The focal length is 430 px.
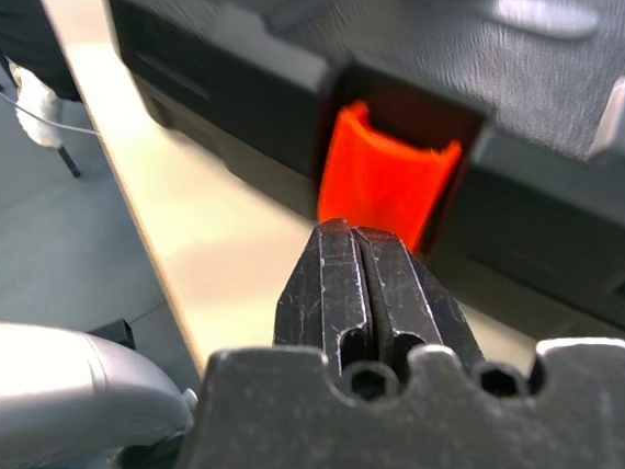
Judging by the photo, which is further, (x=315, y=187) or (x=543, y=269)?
(x=315, y=187)

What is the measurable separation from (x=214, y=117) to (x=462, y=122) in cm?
8.6

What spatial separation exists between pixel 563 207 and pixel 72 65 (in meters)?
0.231

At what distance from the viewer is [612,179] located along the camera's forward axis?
8.7 cm

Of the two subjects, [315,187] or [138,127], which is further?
[138,127]

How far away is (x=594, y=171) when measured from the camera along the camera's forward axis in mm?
88

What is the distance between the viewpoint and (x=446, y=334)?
0.062 meters

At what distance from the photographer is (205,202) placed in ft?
0.559

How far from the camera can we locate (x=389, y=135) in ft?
0.358

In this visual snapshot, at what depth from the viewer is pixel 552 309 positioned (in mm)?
112

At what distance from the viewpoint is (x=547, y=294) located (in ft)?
0.355

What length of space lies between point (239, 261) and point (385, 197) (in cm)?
6.7

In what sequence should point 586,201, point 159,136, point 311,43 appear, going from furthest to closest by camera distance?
point 159,136, point 311,43, point 586,201

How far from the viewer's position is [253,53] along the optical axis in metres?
0.116

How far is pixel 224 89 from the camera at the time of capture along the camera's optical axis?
132mm

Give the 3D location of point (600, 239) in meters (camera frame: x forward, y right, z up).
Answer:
(0.089, 0.061, -0.001)

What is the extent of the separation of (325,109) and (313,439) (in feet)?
0.276

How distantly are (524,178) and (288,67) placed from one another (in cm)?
6.4

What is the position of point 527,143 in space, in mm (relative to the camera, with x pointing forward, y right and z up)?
(92, 47, 20)

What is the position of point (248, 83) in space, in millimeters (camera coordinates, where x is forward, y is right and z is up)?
(122, -18, 43)

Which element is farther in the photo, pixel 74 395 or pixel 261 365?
pixel 74 395

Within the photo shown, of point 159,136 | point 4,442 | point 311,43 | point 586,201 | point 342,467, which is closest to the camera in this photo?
point 342,467

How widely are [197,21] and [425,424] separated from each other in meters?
0.124
